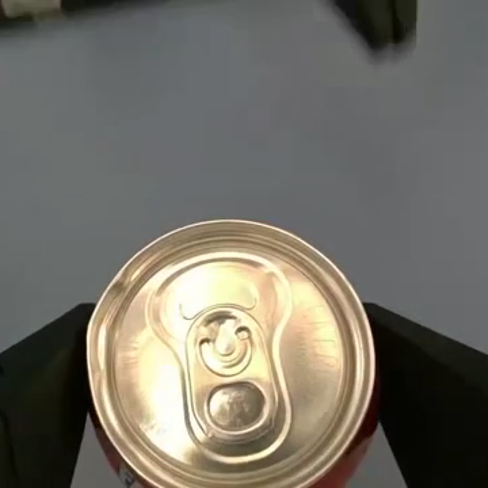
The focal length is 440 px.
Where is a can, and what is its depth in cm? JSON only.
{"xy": [232, 358], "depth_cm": 8.3}
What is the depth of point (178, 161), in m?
0.291
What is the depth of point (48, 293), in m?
0.251
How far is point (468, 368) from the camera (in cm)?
7.1
